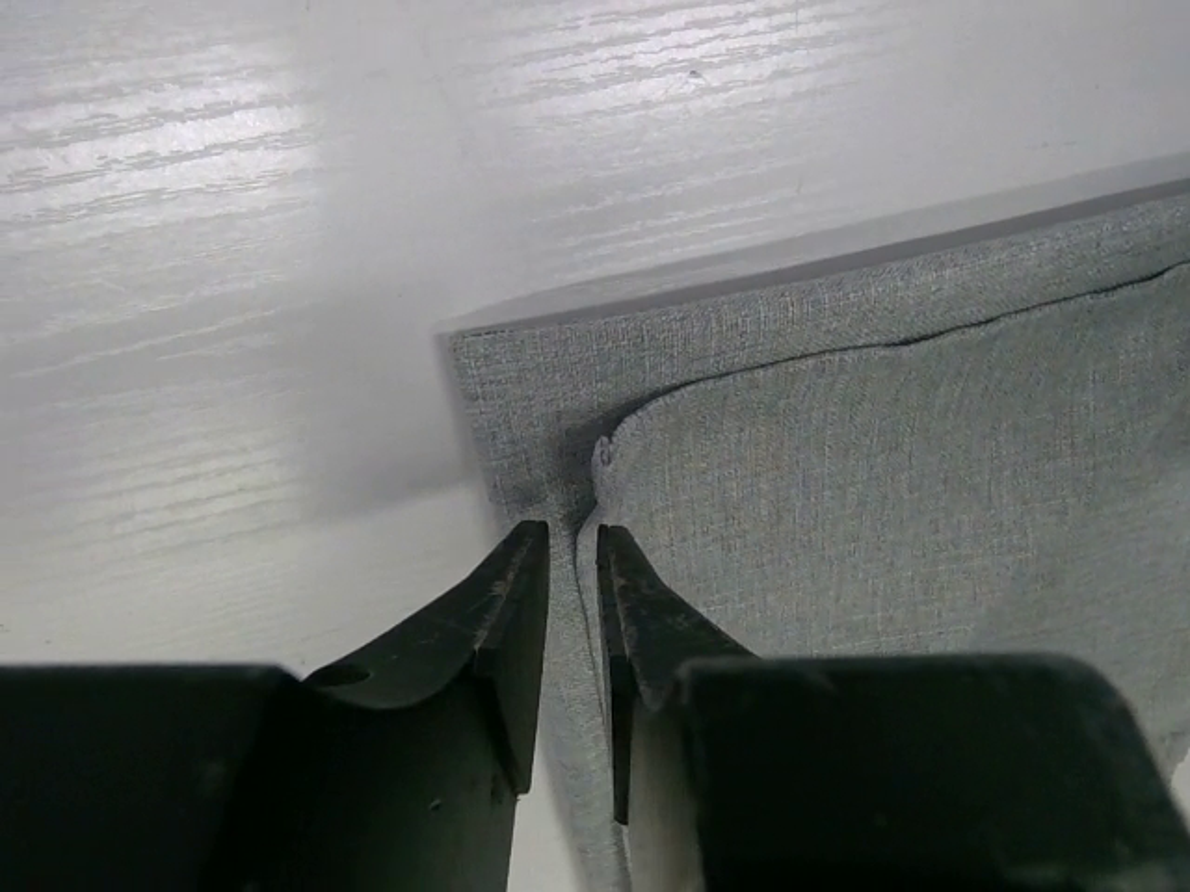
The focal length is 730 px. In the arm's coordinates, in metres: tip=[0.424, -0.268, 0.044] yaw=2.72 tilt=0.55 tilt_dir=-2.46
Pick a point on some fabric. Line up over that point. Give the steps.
Fabric: pixel (939, 465)
Spot straight below the gripper: (546, 485)
Gap right in the image ≈ 0.110 m
Gap up in the image ≈ -0.008 m (as if seen from straight overhead; perspective puts the point's pixel above the landing spot)
Image right, in the arm's axes = (cos(yaw), sin(yaw)) = (cos(2.72), sin(2.72)) = (-0.912, 0.409)
Image up, in the arm's axes = (-sin(yaw), cos(yaw)) = (-0.409, -0.912)
Move = gap right × image right + gap up × image up = 0.110 × (-0.912, 0.409) + (-0.008) × (-0.409, -0.912) = (-0.097, 0.052) m
Target = tip + move = (0.424, -0.268) + (-0.097, 0.052) = (0.327, -0.216) m
Distance to move = √((-0.097)² + 0.052²) = 0.110 m
Lined up already (within 0.02 m)? 0.110 ≥ 0.02, so no
